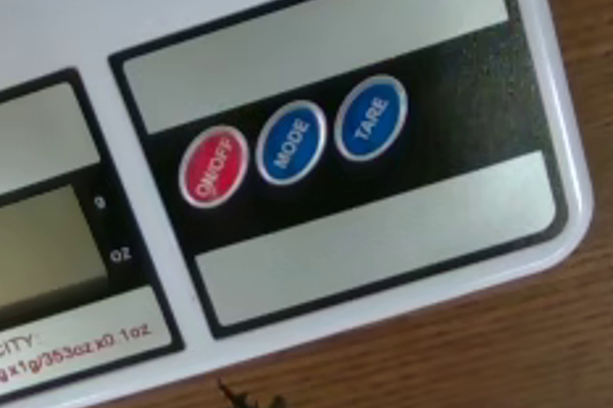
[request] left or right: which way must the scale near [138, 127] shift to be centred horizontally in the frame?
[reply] right
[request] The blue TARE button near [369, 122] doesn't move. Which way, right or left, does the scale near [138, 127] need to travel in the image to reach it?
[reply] right
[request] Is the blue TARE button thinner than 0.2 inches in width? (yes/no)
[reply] no
